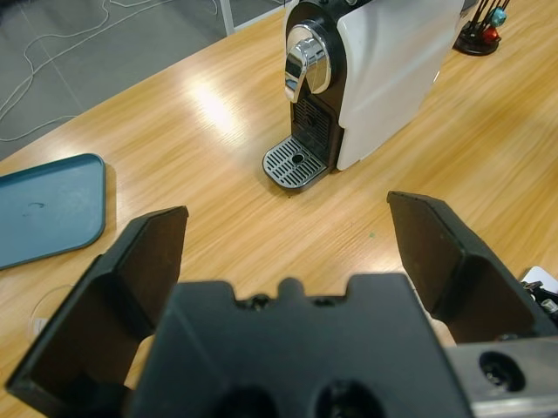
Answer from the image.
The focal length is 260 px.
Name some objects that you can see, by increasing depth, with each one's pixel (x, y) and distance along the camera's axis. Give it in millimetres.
white coffee machine: [357, 72], 249 mm
blue tray: [55, 207], 401 mm
black stand: [470, 42], 516 mm

